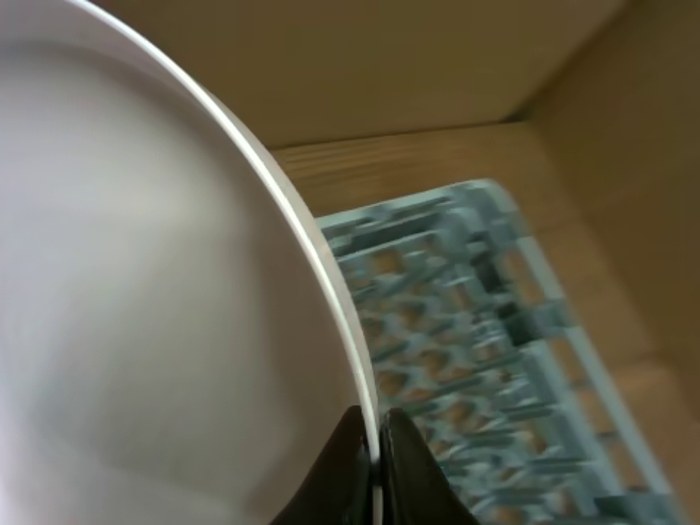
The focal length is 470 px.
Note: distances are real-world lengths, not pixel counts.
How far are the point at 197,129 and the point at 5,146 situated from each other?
0.066 metres

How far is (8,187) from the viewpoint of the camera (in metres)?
0.138

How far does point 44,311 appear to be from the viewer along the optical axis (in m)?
0.142

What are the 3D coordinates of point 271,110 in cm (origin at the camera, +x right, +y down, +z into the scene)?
(-7.1, -14.0, 43.8)

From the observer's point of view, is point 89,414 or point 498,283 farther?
point 498,283

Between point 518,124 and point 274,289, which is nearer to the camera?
point 274,289

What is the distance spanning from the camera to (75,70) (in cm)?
11.7

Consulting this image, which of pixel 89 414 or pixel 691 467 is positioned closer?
pixel 89 414

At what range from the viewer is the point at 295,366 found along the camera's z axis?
0.113 meters

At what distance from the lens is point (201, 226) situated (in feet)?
0.384

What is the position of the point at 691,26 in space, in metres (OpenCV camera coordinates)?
(0.364, -0.251, 0.479)

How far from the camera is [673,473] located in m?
0.527

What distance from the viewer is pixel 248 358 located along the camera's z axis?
0.119 meters

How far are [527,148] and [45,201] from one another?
2.118 feet

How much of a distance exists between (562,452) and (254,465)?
41.5cm

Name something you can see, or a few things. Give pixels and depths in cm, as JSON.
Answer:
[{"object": "white plate", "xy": [104, 292], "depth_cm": 13.4}]

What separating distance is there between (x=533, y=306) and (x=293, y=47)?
31.3cm

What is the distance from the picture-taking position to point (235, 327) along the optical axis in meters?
0.119
